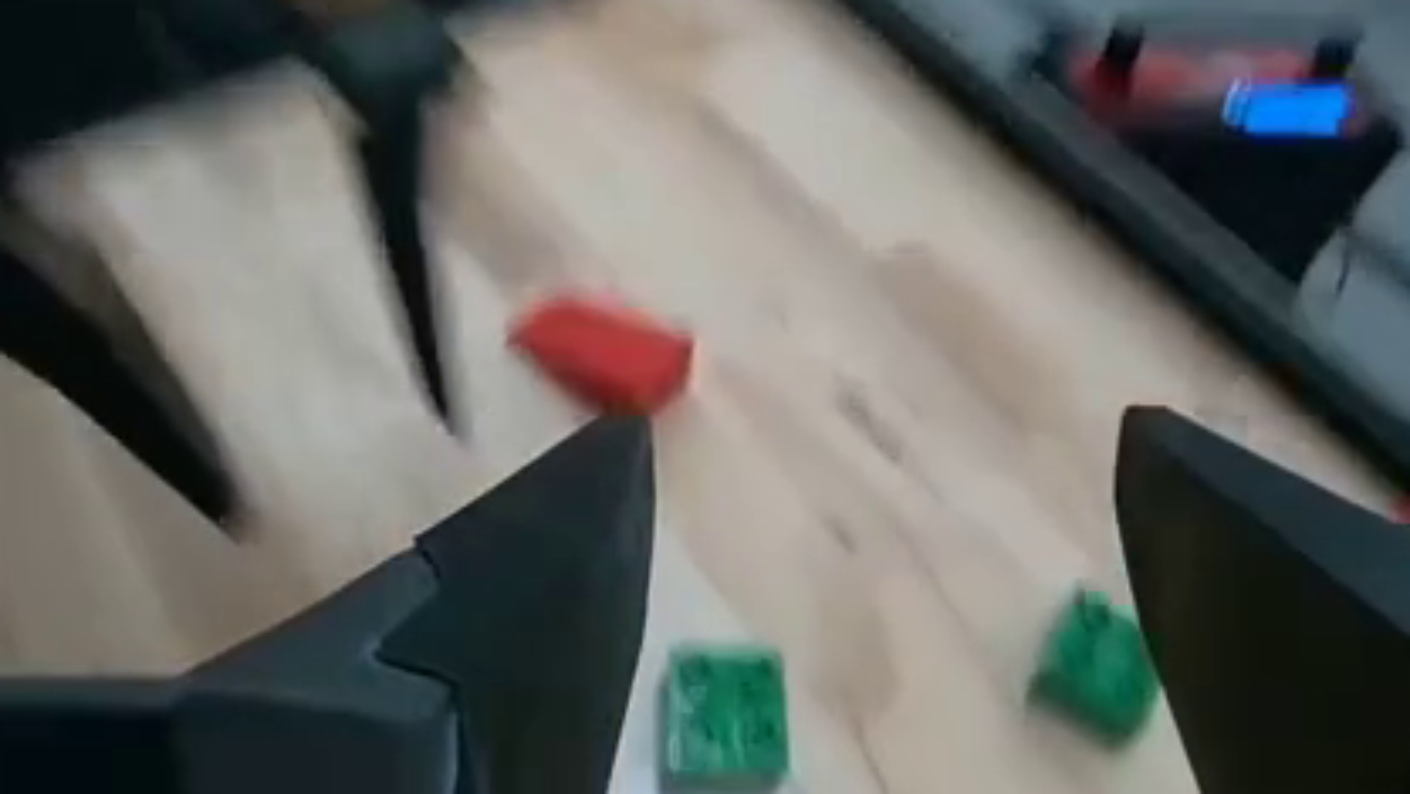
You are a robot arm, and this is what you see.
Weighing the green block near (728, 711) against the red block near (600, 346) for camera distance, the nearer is the green block.
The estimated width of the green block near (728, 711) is 3 centimeters.
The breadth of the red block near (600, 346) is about 3 centimeters.
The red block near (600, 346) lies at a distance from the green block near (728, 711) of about 13 centimeters.
